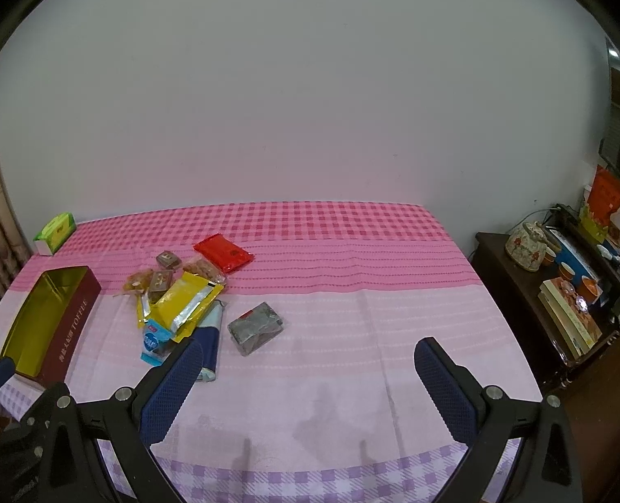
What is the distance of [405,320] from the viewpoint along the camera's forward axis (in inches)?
12.67

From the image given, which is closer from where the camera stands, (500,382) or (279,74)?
(500,382)

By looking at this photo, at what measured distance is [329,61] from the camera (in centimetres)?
40.4

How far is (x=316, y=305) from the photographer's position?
13.46 inches

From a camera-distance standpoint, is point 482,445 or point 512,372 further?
point 512,372

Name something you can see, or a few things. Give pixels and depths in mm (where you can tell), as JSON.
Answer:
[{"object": "yellow foil pouch", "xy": [186, 305], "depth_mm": 289}, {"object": "red packet", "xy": [223, 253], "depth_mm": 412}, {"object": "grey foil packet", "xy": [256, 328], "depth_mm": 280}, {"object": "dark side cabinet", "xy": [519, 302], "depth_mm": 458}, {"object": "navy bar", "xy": [209, 344], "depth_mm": 269}, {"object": "green tissue box", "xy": [54, 232]}]

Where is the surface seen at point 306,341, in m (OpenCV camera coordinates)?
(-0.004, 0.111, 0.296)

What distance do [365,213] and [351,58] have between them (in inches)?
13.78

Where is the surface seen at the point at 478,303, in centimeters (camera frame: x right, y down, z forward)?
(28.2, 8.3, 34.3)

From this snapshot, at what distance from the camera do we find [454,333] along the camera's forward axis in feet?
0.991

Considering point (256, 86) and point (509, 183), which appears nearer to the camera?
point (256, 86)

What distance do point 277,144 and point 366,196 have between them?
0.801 ft

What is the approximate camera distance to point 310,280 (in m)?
0.381

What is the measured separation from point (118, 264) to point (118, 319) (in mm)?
156

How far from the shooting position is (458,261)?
430mm

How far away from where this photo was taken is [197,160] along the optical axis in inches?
20.10

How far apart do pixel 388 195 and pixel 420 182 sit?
0.296 feet

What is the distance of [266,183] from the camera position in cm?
56.1
